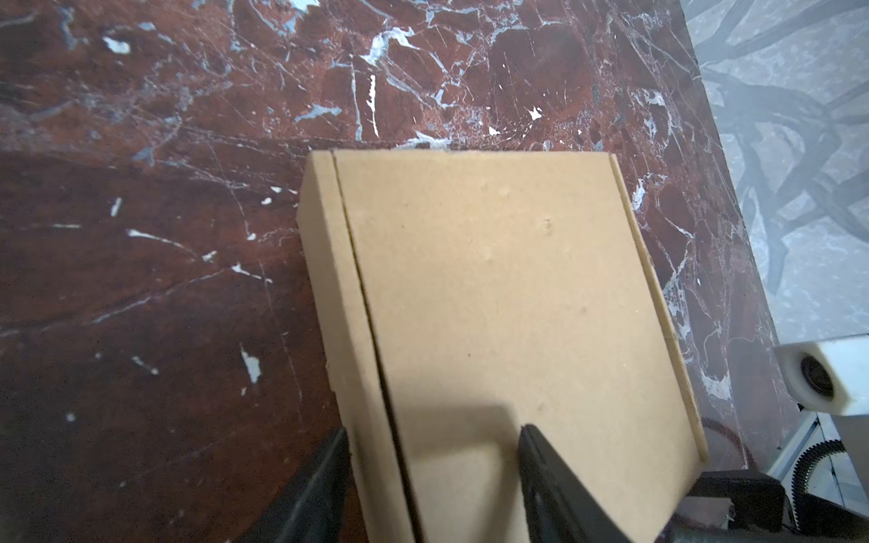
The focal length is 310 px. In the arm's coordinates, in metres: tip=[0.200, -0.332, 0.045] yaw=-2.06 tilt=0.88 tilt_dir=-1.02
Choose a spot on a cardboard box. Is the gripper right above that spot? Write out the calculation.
Cardboard box: at (493, 313)
Spot straight below the gripper: (433, 441)
Offset right in the picture ≈ 0.016 m
Offset up in the picture ≈ 0.037 m
Picture right, in the arm's axes = (cos(yaw), sin(yaw)) = (cos(-2.06), sin(-2.06)) = (-0.470, -0.883)
Picture up, in the arm's axes = (-sin(yaw), cos(yaw)) = (0.883, -0.470)
Move = offset right * picture right + offset up * picture up = 0.016 * (-0.470, -0.883) + 0.037 * (0.883, -0.470) = (0.025, -0.032) m
New position = tip + move = (0.200, -0.332) + (0.025, -0.032) = (0.225, -0.364) m
Distance to move = sqrt(0.025^2 + (-0.032)^2) = 0.041 m
Lined up (within 0.02 m)? 0.041 >= 0.02, so no
